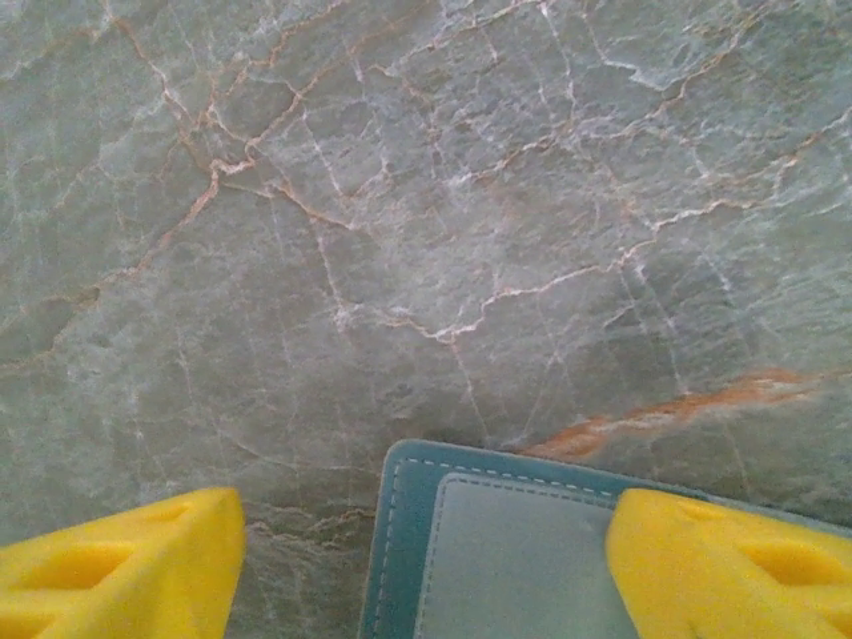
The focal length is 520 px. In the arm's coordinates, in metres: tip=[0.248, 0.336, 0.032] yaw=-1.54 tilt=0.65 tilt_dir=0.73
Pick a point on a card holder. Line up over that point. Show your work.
Card holder: pixel (513, 559)
Where the gripper would land: (455, 495)
Gap right in the picture ≈ 0.011 m
Gap up in the picture ≈ -0.011 m
Picture right, in the arm's axes = (cos(yaw), sin(yaw)) = (cos(-1.54), sin(-1.54)) = (0.031, -1.000)
Picture up, in the arm's axes = (-sin(yaw), cos(yaw)) = (1.000, 0.031)
Move = gap right × picture right + gap up × picture up = 0.011 × (0.031, -1.000) + (-0.011) × (1.000, 0.031) = (-0.011, -0.011) m
Target = tip + move = (0.248, 0.336) + (-0.011, -0.011) = (0.237, 0.325) m
Distance to move = √((-0.011)² + (-0.011)²) = 0.016 m
Lined up to begin with (within 0.02 m)? 0.016 < 0.02, so yes
